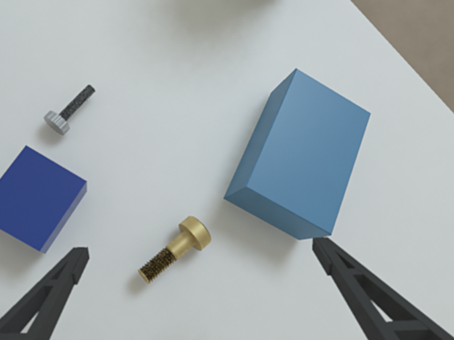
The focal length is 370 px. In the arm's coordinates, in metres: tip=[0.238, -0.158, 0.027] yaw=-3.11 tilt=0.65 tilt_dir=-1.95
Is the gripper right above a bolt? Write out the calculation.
Bolt: at (177, 247)
Spot straight below the gripper: (172, 253)
Error right in the image ≈ 0.003 m
Error up in the image ≈ 0.003 m
Image right, in the arm's axes = (cos(yaw), sin(yaw)) = (cos(-3.11), sin(-3.11)) = (-1.000, -0.032)
Image up, in the arm's axes = (-sin(yaw), cos(yaw)) = (0.032, -1.000)
Move = error right · image right + error up · image up = 0.003 · (-1.000, -0.032) + 0.003 · (0.032, -1.000) = (-0.003, -0.003) m
Target = tip + move = (0.238, -0.158) + (-0.003, -0.003) = (0.235, -0.161) m
Length of the move = √((-0.003)² + (-0.003)²) = 0.004 m
Lined up (within 0.02 m)? 0.004 < 0.02, so yes
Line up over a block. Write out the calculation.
Block: at (33, 199)
Spot straight below the gripper: (172, 253)
Error right in the image ≈ -0.068 m
Error up in the image ≈ 0.026 m
Image right, in the arm's axes = (cos(yaw), sin(yaw)) = (cos(-3.11), sin(-3.11)) = (-1.000, -0.032)
Image up, in the arm's axes = (-sin(yaw), cos(yaw)) = (0.032, -1.000)
Move = error right · image right + error up · image up = -0.068 · (-1.000, -0.032) + 0.026 · (0.032, -1.000) = (0.069, -0.024) m
Target = tip + move = (0.238, -0.158) + (0.069, -0.024) = (0.307, -0.182) m
Length of the move = √(0.069² + (-0.024)²) = 0.073 m
Lined up before the move (within 0.02 m)? 0.073 ≥ 0.02, so no
